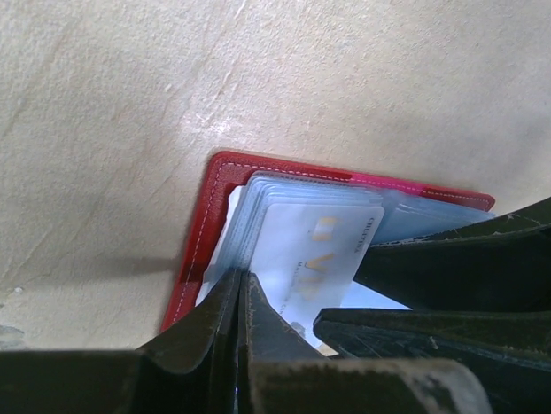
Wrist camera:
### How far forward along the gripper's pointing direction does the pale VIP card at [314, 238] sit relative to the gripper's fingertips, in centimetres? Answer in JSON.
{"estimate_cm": 1.4}

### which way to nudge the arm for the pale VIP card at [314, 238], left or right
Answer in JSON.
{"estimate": "right"}

